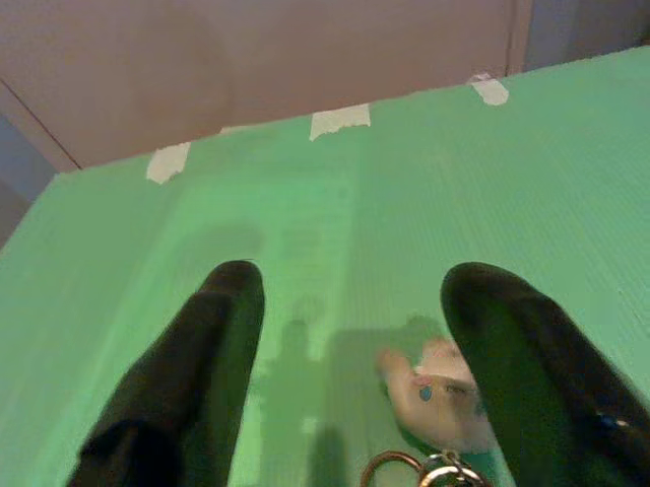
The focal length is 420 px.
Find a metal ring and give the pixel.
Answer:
(391, 469)

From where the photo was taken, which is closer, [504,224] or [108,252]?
[504,224]

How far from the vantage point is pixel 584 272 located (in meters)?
0.18

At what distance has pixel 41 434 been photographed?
0.20 metres

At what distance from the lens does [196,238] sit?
25.8 centimetres

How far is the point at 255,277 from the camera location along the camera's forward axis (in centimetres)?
9.8

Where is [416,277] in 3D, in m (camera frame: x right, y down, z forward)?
(0.042, 0.015, 0.198)

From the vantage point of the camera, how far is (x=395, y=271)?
204mm

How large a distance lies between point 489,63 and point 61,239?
2.525ft

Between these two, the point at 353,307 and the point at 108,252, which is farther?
the point at 108,252

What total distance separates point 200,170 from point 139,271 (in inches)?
3.59

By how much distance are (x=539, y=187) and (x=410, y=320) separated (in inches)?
4.04

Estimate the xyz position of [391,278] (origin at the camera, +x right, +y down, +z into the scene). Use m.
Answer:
(0.031, 0.016, 0.202)

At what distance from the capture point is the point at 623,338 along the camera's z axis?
0.518 ft

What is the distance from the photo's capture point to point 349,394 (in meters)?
0.17

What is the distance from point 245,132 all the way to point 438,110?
0.14 m

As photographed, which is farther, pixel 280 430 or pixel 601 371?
pixel 280 430

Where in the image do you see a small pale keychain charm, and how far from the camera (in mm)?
(439, 391), 142 mm

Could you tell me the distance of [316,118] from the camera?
31.0 cm
